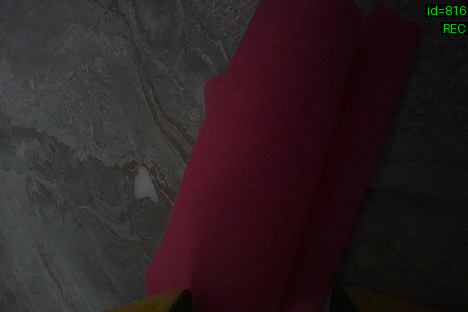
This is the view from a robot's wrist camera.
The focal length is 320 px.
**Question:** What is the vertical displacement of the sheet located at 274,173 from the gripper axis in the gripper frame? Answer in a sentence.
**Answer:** That's 0.042 meters up, gripper frame.

